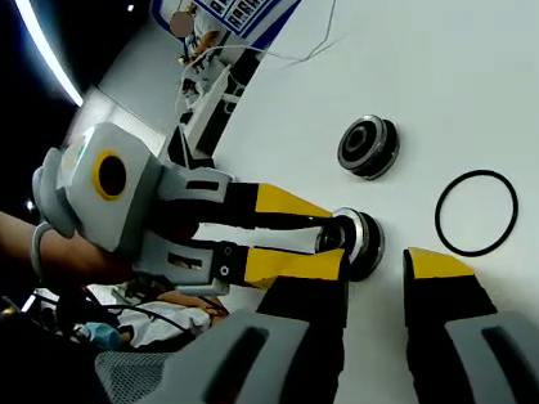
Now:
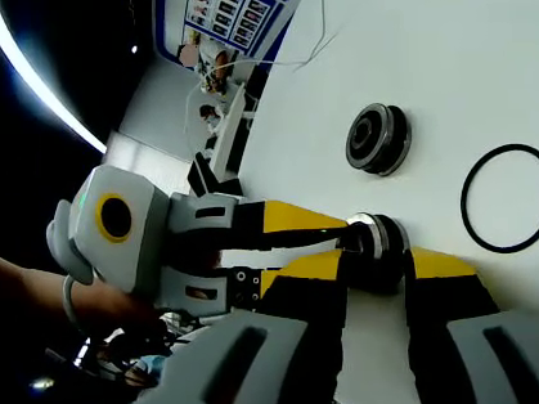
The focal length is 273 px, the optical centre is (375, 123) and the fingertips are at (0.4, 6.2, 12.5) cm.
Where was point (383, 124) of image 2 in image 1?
[378, 135]
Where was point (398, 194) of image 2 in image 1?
[380, 197]
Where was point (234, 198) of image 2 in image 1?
[228, 176]
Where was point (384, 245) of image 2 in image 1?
[364, 240]
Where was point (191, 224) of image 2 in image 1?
[181, 194]
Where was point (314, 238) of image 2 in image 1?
[300, 223]
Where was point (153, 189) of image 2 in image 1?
[149, 154]
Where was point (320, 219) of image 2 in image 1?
[309, 207]
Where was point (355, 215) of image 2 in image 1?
[341, 209]
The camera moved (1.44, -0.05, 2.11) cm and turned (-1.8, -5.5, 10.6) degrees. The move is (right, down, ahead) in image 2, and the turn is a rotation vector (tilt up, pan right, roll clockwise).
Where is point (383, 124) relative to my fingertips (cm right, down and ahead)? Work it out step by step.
In image 1: (378, 135)
Lens distortion: small
Without the rotation = (378, 135) rotated by (1.8, 5.5, -10.6) degrees = (406, 123)
Disparity in x = 406 − 383 = 23 px
Pixels from centre = 406 − 375 = 31 px
Depth = (focal length × move right − pixels from centre × move ahead) / disparity = (273 × 1.44 − 31 × 2.11) / 23 = (393.12 − 65.41) / 23 = 327.71 / 23 = 14.2 cm
Right of the camera = (x − centre x) × depth / focal length = (383 − 375) × 14.2 / 273 = 0.4 cm
Down from the camera = (y − centre y) × depth / focal length = (124 − 123) × 14.2 / 273 = 0.1 cm
Offset = (right, down, depth) − fingertips = (0.4, 0.1, 14.2) − (0.4, 6.2, 12.5) = (0.0, -6.1, 1.7) cm
Would the fingertips close on that exact spot? no
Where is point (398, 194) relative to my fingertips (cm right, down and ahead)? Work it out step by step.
In image 1: (380, 197)
Lens distortion: small
Without the rotation = (380, 197) rotated by (1.8, 5.5, -10.6) degrees = (419, 184)
Disparity in x = 419 − 398 = 21 px
Pixels from centre = 419 − 375 = 44 px
Depth = (focal length × move right − pixels from centre × move ahead) / disparity = (273 × 1.44 − 44 × 2.11) / 21 = (393.12 − 92.84) / 21 = 300.28 / 21 = 14.3 cm
Right of the camera ≈ 1.2 cm
Down from the camera ≈ 3.9 cm
Offset = (right, down, depth) − fingertips = (1.2, 3.9, 14.3) − (0.4, 6.2, 12.5) = (0.8, -2.3, 1.8) cm
Would the fingertips close on that exact spot? no
